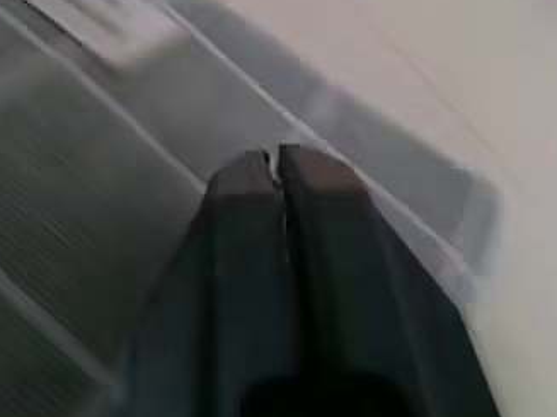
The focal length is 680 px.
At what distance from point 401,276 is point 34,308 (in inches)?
1.90

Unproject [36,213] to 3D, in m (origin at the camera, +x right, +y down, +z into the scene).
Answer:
(-0.034, 0.001, 0.094)

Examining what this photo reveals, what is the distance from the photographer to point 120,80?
120 mm

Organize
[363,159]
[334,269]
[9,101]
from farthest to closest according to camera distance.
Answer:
[363,159] → [9,101] → [334,269]

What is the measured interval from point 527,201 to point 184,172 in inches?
6.27

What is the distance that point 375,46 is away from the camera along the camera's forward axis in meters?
0.25

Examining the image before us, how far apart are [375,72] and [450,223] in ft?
0.26

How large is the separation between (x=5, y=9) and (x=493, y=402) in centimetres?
9.8

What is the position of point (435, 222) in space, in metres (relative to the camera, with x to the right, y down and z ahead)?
(0.038, 0.003, 0.169)

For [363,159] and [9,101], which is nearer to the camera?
[9,101]

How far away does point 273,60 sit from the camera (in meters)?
0.17

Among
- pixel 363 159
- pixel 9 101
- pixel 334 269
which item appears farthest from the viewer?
pixel 363 159

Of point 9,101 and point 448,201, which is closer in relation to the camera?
point 9,101

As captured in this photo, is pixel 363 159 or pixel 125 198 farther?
pixel 363 159

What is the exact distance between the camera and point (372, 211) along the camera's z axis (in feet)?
0.25

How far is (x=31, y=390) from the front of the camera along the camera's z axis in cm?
8.3

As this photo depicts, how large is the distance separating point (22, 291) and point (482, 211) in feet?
0.48

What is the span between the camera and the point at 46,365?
8.5 cm

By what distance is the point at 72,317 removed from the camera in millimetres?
89

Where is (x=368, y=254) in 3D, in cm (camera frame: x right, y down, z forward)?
(0.9, 0.4, 6.9)

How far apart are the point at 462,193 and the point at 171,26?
9.8 centimetres

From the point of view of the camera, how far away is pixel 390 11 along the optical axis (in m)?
0.28

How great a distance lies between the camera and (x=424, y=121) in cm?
23.3
